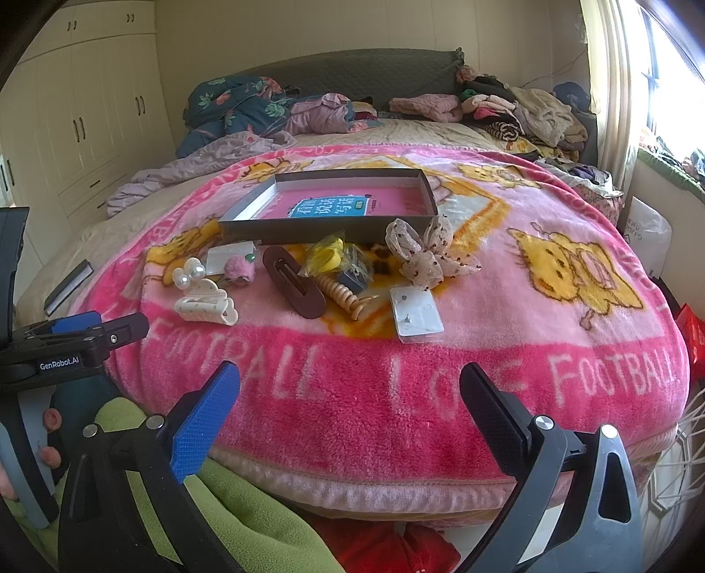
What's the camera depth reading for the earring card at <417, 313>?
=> 0.237 metres
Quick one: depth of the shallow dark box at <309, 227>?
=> 0.329 metres
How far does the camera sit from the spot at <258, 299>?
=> 0.282 metres
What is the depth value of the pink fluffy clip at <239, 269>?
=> 0.280 metres
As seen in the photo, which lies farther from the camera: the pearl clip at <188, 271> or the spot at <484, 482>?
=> The pearl clip at <188, 271>
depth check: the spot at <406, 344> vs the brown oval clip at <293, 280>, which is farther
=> The brown oval clip at <293, 280>
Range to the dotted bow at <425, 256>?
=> 0.256 metres
